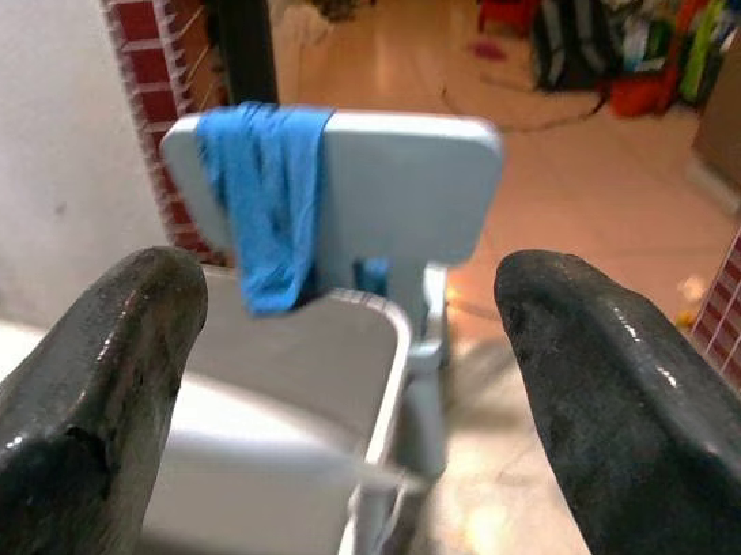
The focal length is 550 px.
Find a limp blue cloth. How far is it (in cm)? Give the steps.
Location: (268, 197)
Endpoints: (252, 313), (265, 105)
Span in the image = sqrt((265 - 252)^2 + (313 - 105)^2) = 208 px
True span ≈ 24.8 cm
Distance = focal length * true span / span in the image = 550 * 24.8 / 208 = 65.6 cm
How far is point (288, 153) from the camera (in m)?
0.603
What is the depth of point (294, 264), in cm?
65.9
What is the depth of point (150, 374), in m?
0.074
